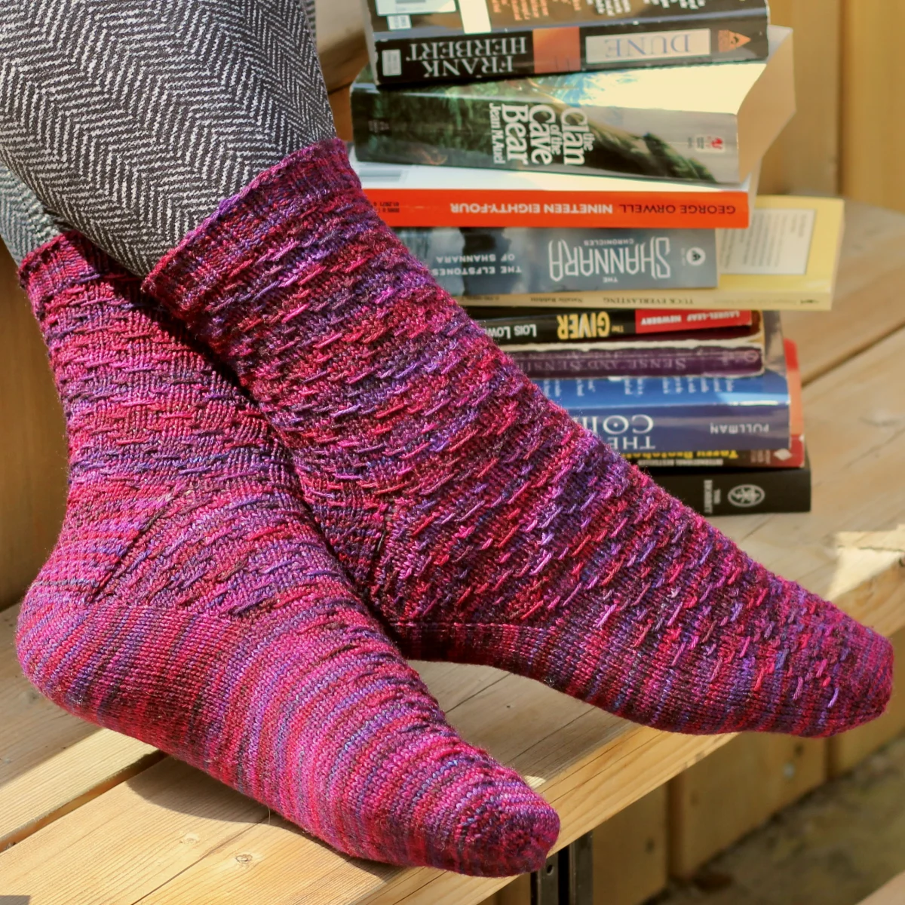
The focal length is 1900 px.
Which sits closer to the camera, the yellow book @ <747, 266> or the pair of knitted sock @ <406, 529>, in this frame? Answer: the pair of knitted sock
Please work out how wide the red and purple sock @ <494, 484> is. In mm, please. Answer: 96 millimeters
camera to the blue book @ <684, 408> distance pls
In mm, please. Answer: 844 millimeters
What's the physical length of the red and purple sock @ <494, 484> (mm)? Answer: 286 millimeters
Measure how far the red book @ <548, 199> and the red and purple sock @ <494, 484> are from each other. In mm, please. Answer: 216 millimeters
